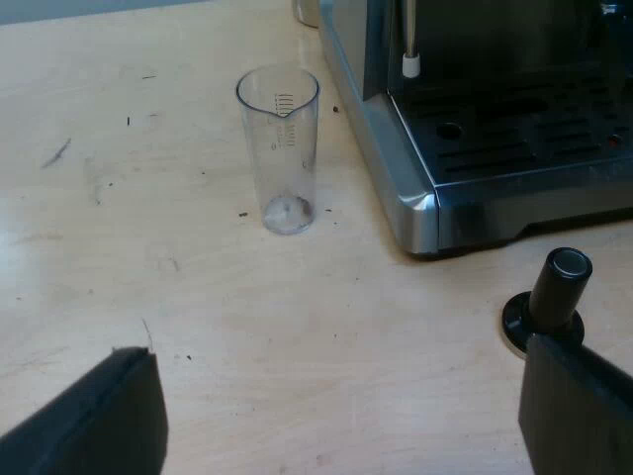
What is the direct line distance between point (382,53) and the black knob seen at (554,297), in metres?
0.216

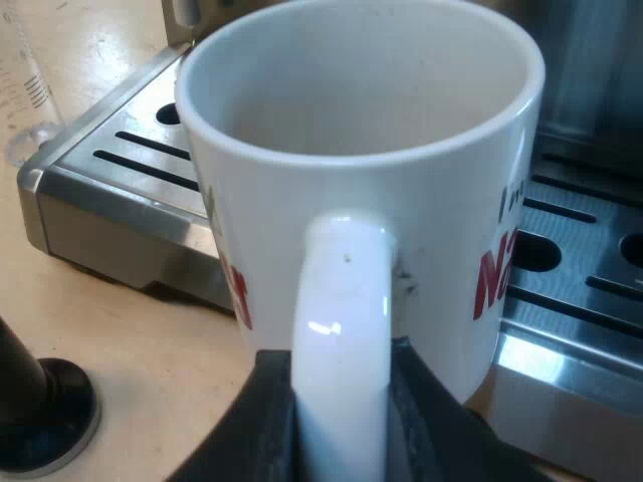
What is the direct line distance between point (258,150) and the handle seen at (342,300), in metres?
0.038

